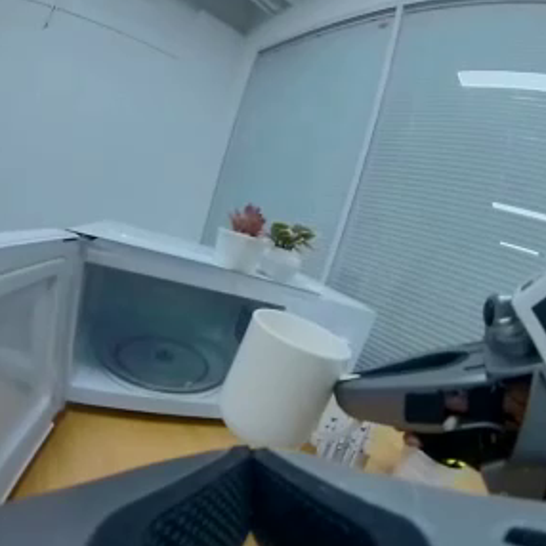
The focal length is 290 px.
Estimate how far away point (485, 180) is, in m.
0.772
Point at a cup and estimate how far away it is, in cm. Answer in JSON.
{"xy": [287, 378], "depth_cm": 19.0}
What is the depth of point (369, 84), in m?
1.102
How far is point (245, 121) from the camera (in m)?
1.818
